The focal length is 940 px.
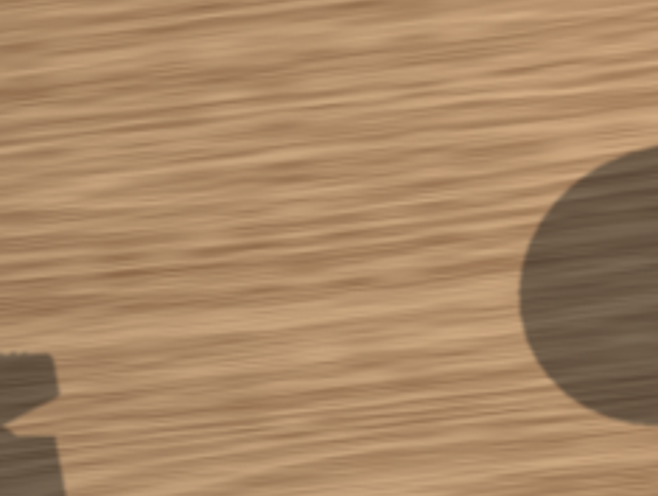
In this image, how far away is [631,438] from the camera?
251 millimetres

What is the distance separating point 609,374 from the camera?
245 millimetres

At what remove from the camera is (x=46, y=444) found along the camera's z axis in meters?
0.276

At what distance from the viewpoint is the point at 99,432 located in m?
0.273

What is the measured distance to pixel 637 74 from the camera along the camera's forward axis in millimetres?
220

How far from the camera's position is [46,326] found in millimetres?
264

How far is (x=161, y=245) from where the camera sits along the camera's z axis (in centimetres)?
25.2

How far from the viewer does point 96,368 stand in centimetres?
26.6

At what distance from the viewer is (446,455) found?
26.0 centimetres
